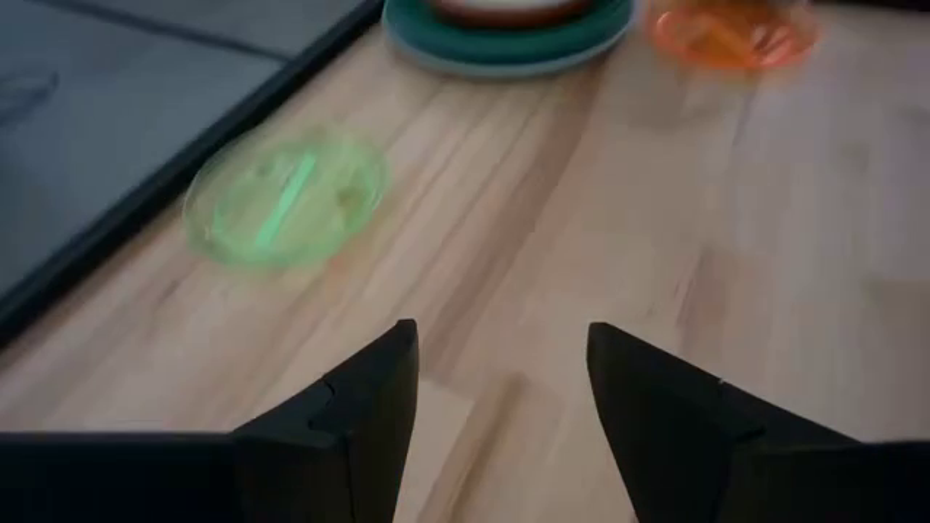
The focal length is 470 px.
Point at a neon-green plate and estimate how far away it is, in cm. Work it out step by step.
Location: (284, 196)
Opposite edges: (188, 233), (387, 178)
Apparent size = sqrt((387 - 188)^2 + (233 - 178)^2) = 206 px
Real size: about 15.1 cm
Depth = focal length * real size / apparent size = 470 * 15.1 / 206 = 34.5 cm
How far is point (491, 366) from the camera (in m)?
0.27
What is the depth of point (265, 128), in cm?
42.0
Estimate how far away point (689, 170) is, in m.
0.36
